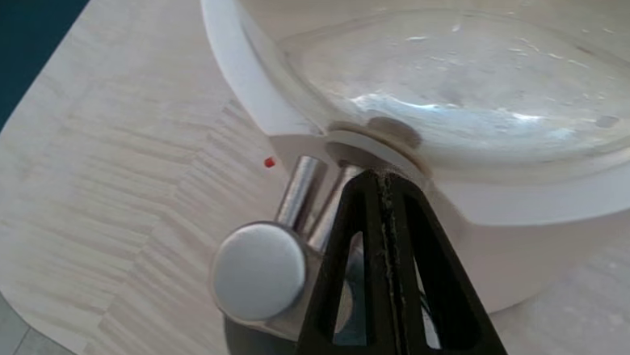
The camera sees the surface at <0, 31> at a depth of 94.9 centimetres.
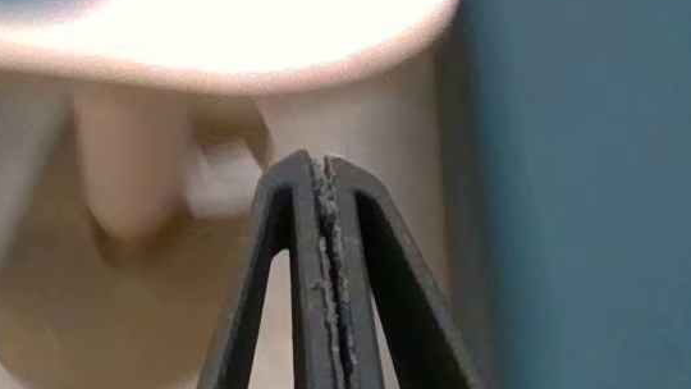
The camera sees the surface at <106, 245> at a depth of 122.6 centimetres.
